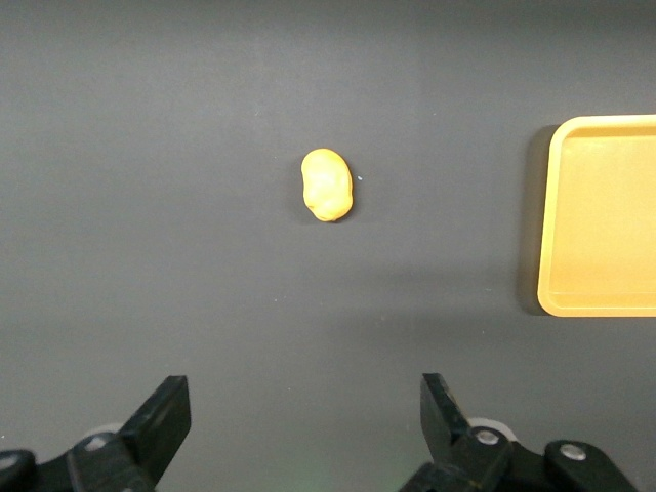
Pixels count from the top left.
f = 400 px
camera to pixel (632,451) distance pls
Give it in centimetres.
Roughly 60.7 centimetres from the viewpoint.

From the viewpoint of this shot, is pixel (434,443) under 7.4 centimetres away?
no

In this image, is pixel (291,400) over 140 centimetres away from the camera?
no

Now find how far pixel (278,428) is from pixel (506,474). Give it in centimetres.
~59.8 centimetres

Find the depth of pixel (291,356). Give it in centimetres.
It's 60.6 centimetres away.

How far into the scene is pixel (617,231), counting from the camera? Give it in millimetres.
It's 536 millimetres away.

